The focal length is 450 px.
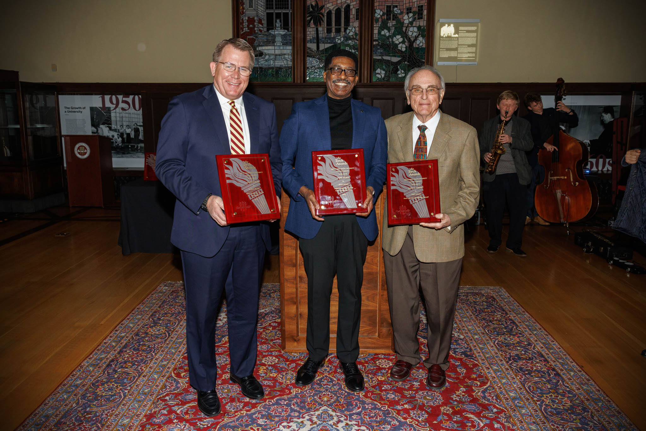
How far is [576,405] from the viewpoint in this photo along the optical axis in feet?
8.36

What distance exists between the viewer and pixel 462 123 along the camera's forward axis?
96.2 inches

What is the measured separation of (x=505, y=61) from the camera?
7.75 meters

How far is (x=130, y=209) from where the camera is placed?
529 centimetres

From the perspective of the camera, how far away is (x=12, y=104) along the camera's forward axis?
297 inches

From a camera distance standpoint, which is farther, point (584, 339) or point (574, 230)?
point (574, 230)

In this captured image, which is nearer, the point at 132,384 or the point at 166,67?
the point at 132,384

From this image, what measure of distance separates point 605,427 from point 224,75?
2654mm

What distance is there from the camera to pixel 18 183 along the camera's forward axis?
754 cm

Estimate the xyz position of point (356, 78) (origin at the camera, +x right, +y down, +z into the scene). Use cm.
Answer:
(18, -74, 244)

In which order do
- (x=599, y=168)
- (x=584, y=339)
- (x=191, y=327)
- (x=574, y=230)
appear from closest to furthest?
1. (x=191, y=327)
2. (x=584, y=339)
3. (x=574, y=230)
4. (x=599, y=168)

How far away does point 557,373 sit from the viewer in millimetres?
2885

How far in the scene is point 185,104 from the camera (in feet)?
7.06

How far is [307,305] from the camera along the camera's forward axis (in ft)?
9.75

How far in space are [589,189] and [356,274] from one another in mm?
4020

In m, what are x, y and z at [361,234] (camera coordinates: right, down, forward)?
(0.22, 0.11, 2.52)

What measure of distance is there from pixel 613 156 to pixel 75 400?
247 inches

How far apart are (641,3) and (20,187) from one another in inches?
429

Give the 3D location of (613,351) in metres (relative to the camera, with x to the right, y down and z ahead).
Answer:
(2.04, 0.96, 3.15)

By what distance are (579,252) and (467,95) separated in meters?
3.40

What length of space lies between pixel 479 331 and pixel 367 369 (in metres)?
1.11

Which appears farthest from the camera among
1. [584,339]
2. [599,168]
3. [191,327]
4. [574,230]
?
[599,168]
